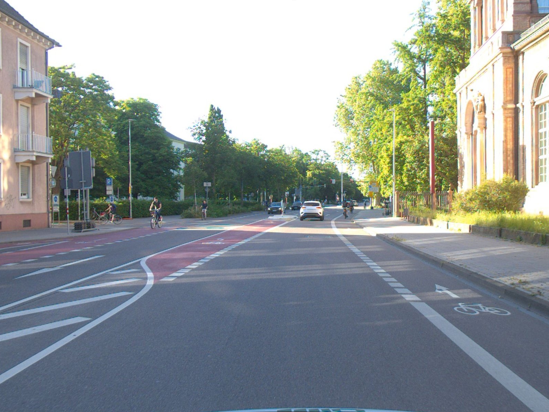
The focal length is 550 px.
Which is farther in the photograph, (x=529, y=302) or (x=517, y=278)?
(x=517, y=278)

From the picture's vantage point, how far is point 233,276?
37.2ft

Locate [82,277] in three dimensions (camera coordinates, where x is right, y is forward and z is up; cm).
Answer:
(-385, 1124, -136)

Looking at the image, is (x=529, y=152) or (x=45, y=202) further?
(x=45, y=202)

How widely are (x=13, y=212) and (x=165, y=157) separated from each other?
3412 centimetres

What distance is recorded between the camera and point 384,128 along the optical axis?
54.3 meters

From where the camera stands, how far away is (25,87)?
33.3 m

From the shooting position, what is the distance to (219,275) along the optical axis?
11606 mm

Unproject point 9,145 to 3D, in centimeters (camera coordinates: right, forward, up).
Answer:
(-1468, 3114, 317)

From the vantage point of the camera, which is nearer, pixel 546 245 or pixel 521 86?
pixel 546 245

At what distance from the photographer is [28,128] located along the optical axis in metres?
33.4

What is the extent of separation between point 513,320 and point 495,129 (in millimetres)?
29326

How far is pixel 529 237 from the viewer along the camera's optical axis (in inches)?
684

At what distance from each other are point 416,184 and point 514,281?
129 ft

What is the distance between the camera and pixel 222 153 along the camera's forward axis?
6360 cm

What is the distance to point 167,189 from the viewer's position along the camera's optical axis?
6576cm

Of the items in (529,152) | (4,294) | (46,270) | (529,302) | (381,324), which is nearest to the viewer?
(381,324)

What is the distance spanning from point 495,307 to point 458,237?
1265 cm

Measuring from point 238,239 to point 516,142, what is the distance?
19.0m

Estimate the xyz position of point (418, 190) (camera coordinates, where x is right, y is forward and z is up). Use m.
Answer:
(12.02, 45.89, 1.28)

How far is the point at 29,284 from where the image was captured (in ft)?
34.4

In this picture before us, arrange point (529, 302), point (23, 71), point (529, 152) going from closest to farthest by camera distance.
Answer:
point (529, 302)
point (529, 152)
point (23, 71)

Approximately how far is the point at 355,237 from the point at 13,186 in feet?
65.5
